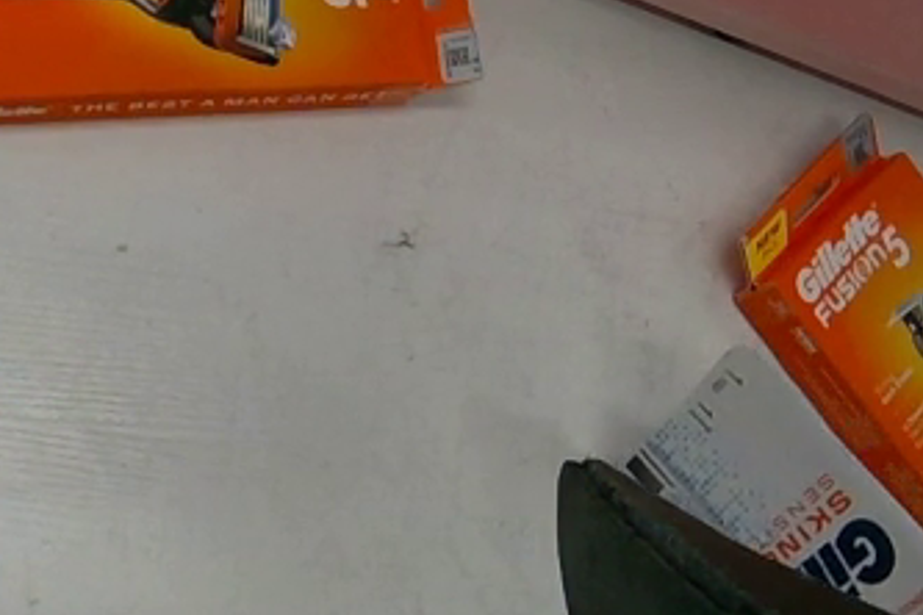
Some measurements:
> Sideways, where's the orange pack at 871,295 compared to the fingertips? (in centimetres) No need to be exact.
right: 24 centimetres
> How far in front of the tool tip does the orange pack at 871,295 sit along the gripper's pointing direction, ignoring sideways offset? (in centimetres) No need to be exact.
23 centimetres
